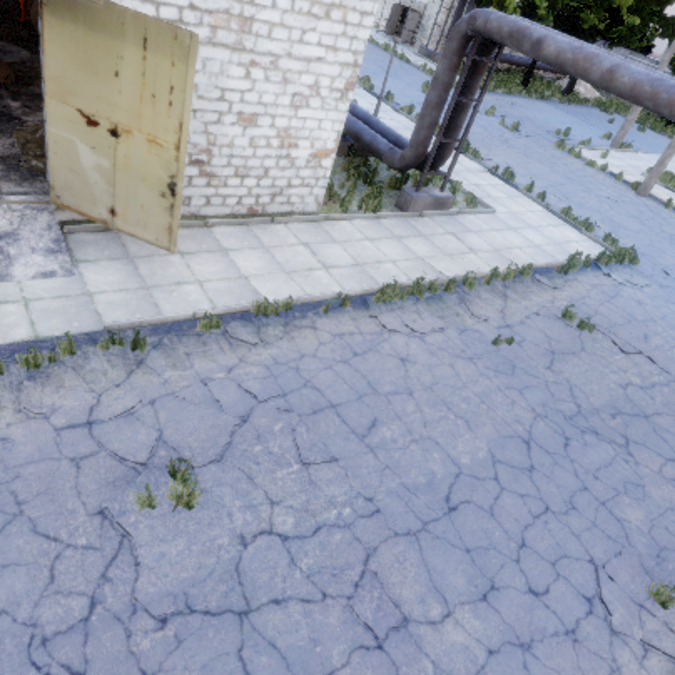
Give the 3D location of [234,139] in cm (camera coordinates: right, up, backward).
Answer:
(-226, 433, -1157)

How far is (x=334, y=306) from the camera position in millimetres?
10989

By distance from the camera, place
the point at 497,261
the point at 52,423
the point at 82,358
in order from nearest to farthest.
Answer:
1. the point at 52,423
2. the point at 82,358
3. the point at 497,261

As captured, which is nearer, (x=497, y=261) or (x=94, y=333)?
(x=94, y=333)

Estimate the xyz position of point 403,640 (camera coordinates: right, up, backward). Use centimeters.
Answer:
(74, -346, -617)

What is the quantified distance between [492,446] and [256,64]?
8.68 m

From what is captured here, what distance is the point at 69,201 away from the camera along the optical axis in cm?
1013

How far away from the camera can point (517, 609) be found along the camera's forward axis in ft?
22.6

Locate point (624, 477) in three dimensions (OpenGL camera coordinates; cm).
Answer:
(495, -241, -942)

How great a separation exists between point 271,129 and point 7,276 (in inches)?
246

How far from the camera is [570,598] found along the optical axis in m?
7.22

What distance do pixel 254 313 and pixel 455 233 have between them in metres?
7.79

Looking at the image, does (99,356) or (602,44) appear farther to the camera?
(602,44)

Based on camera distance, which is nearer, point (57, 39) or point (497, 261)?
point (57, 39)

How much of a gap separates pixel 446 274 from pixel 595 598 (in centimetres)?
783

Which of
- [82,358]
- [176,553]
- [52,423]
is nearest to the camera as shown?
[176,553]

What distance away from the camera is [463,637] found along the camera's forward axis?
6401 millimetres

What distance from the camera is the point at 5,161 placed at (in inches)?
437

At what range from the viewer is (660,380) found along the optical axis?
1232cm

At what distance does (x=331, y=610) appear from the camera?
6.20 m

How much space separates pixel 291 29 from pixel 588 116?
113ft

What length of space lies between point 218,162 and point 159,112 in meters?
3.09

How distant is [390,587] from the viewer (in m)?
6.62
